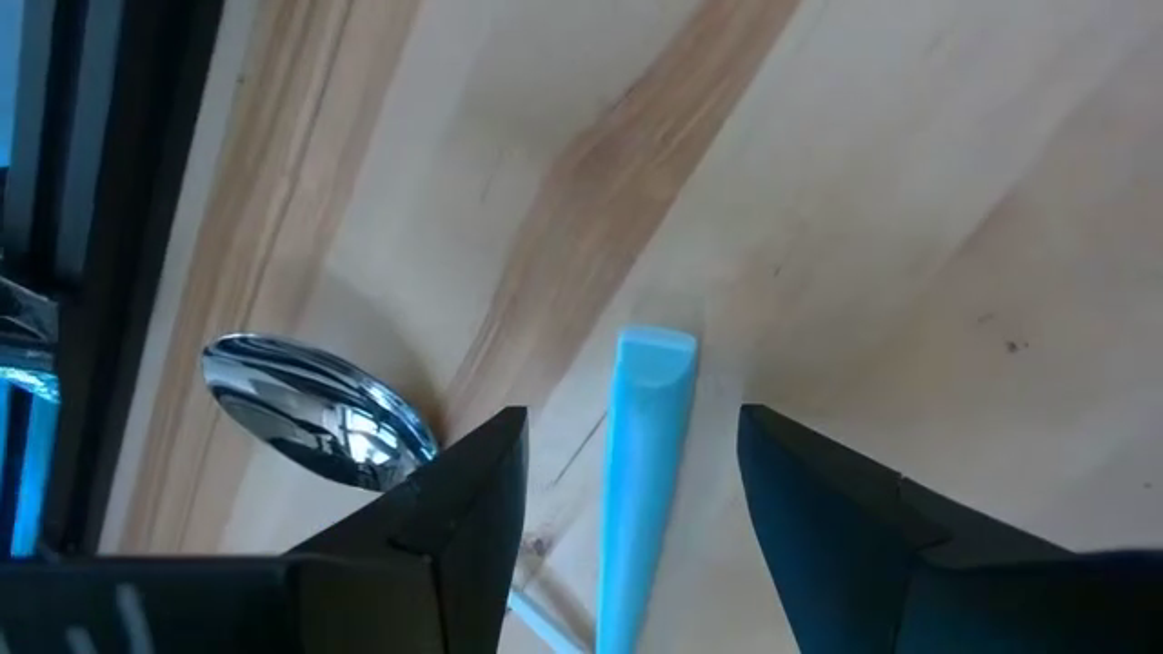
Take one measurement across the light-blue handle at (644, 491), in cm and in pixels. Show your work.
Real size ~ 1.3 cm
Opposite edges: (606, 487), (671, 495)
Size in the image = sqrt((671 - 606)**2 + (495 - 487)**2) = 65 px
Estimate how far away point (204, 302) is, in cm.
13.3
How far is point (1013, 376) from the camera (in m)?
0.10
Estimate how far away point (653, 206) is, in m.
0.10
